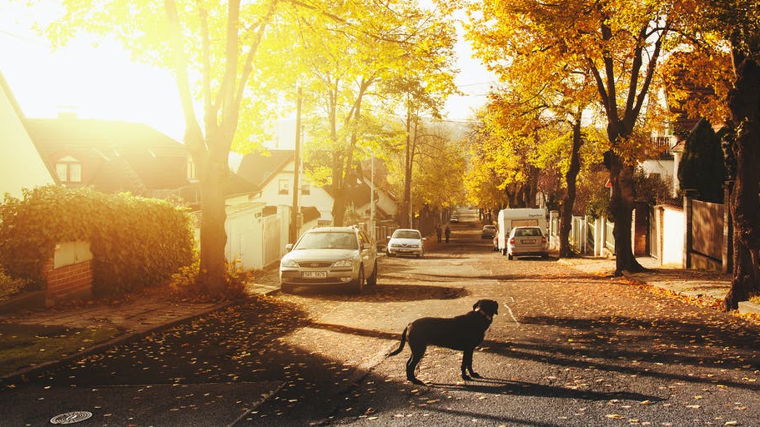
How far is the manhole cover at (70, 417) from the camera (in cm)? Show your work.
Endpoints: (48, 421), (93, 414)
True size ~ 38.0 cm
Size in pixels = sqrt((93 - 48)**2 + (421 - 414)**2) = 46 px
Focal length ~ 700 px
Depth = focal length * true size / size in pixels = 700 * 38.0 / 46 = 578.3 cm
